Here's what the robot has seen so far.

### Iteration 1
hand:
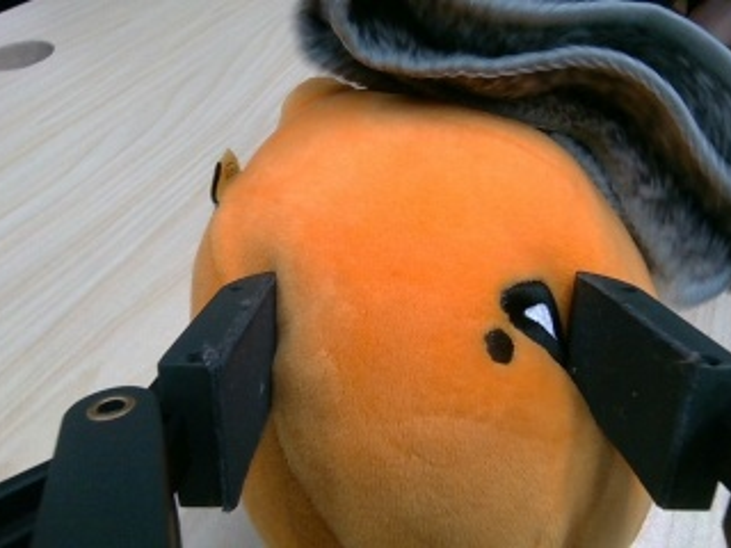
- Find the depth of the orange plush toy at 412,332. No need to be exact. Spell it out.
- Eight centimetres.
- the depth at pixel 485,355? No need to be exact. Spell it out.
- Eight centimetres.
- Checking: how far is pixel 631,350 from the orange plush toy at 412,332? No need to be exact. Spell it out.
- Three centimetres.

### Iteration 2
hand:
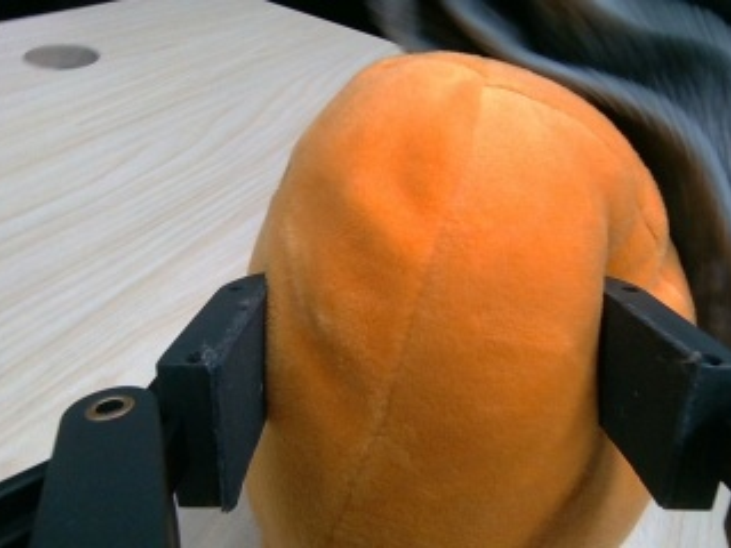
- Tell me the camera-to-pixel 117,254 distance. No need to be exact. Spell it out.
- Twenty-three centimetres.
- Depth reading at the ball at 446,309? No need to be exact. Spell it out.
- Seven centimetres.
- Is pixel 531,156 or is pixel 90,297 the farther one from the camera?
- Pixel 90,297.
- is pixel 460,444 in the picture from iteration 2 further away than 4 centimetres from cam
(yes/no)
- Yes.
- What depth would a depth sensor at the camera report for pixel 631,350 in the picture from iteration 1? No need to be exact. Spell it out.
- Seven centimetres.
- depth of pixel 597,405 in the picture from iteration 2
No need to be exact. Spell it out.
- Nine centimetres.
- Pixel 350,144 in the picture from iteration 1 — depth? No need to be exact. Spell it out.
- Nine centimetres.
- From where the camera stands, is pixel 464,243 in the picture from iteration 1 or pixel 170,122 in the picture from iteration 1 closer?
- Pixel 464,243 in the picture from iteration 1.
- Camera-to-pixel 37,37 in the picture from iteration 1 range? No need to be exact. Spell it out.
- Thirty-nine centimetres.
